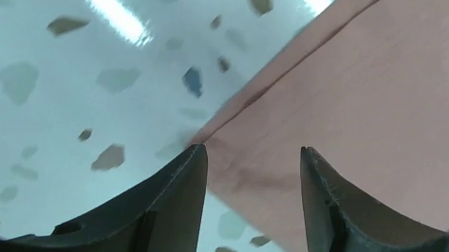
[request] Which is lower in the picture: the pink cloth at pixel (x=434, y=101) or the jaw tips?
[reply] The jaw tips.
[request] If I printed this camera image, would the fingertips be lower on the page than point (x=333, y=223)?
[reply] No.
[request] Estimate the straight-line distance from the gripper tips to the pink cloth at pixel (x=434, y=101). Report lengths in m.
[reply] 0.119m.
